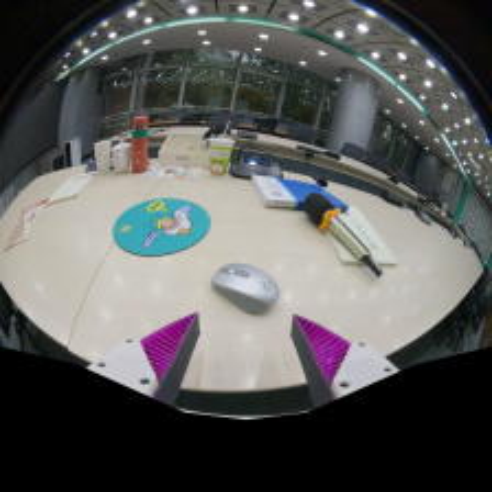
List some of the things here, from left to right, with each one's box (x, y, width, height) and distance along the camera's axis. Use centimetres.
white cup: [94, 141, 16, 33], 51.5 cm
white cup: [112, 143, 20, 31], 54.2 cm
round teal mouse pad: [114, 198, 97, 59], 36.8 cm
red bottle: [132, 116, 17, 58], 50.0 cm
beige box: [158, 134, 51, 33], 69.5 cm
paper sheet: [158, 167, 44, 13], 63.4 cm
black office chair: [165, 110, 22, 13], 340.2 cm
silver computer mouse: [211, 264, 68, 50], 25.4 cm
black office chair: [233, 114, 24, 16], 391.2 cm
black office chair: [257, 119, 20, 15], 257.3 cm
black office chair: [288, 125, 26, 20], 285.6 cm
black microphone: [303, 193, 79, 84], 44.4 cm
cream paper notebook: [327, 206, 71, 60], 55.7 cm
black office chair: [340, 143, 25, 17], 290.6 cm
black office chair: [362, 152, 27, 22], 315.7 cm

